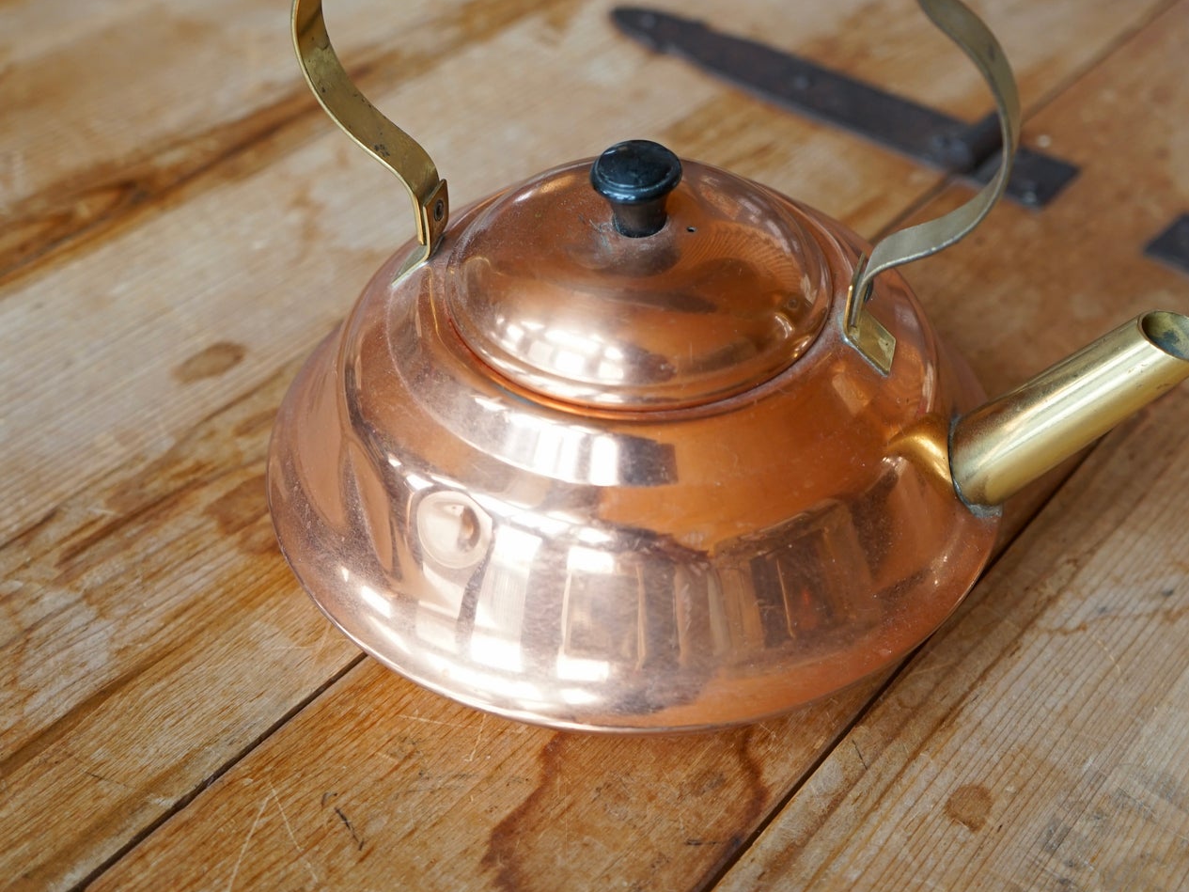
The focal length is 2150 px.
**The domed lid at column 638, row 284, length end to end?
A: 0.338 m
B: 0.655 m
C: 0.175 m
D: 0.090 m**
D

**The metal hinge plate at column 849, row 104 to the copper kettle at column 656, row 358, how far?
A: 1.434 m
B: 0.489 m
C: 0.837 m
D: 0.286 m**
D

